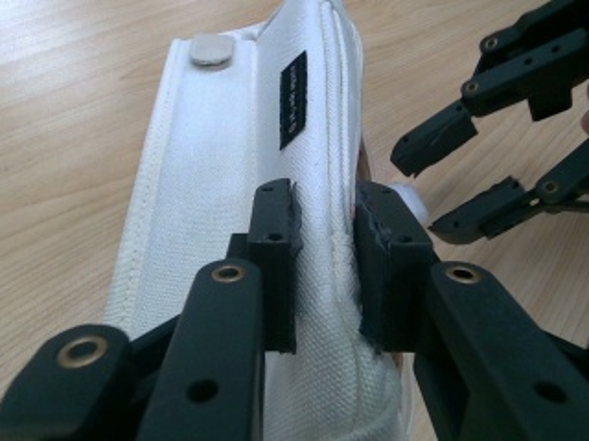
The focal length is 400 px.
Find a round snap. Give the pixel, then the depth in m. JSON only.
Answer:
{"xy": [210, 50], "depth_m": 0.233}

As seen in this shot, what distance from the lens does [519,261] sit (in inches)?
8.53

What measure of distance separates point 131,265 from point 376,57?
9.09 inches

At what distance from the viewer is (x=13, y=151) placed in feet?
0.666

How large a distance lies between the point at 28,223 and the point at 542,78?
237mm

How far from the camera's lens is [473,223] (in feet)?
0.531

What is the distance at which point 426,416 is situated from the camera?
0.542 feet

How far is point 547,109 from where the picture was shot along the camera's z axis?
0.190 m

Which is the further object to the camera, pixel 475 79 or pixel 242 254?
pixel 475 79

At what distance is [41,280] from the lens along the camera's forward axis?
0.560 ft

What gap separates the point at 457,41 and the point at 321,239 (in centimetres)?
30.4

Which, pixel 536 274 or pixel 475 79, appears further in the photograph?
pixel 536 274

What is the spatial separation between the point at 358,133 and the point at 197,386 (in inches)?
4.10

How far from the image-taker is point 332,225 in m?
0.105

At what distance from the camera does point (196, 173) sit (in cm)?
19.6

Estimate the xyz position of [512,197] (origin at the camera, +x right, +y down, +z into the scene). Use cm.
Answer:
(8.6, -0.9, 15.6)

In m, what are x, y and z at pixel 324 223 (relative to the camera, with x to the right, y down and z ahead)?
(0.008, 0.001, 0.105)

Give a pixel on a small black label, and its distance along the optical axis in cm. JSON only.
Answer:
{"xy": [293, 100], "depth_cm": 15.4}
